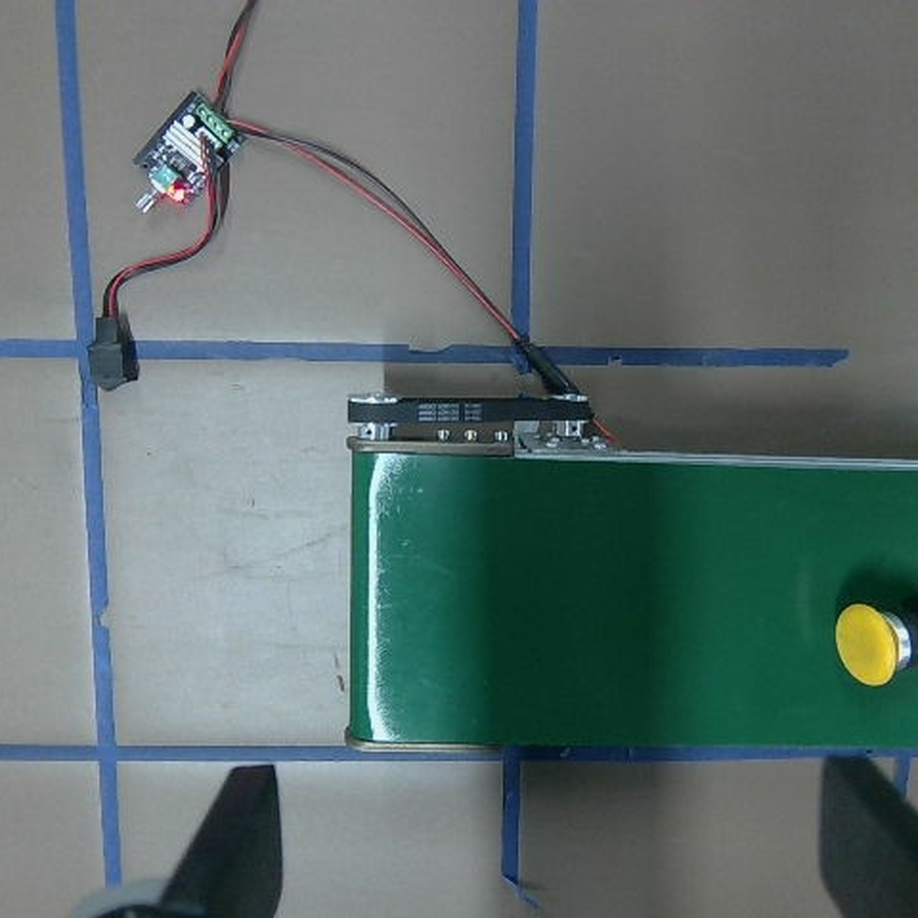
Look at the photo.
How much should the hand move in the plane at right angles to the fingers to point right at the black connector at (113, 349) (meters)? Number only. Use signs: + is right and down. [-0.206, -0.082]
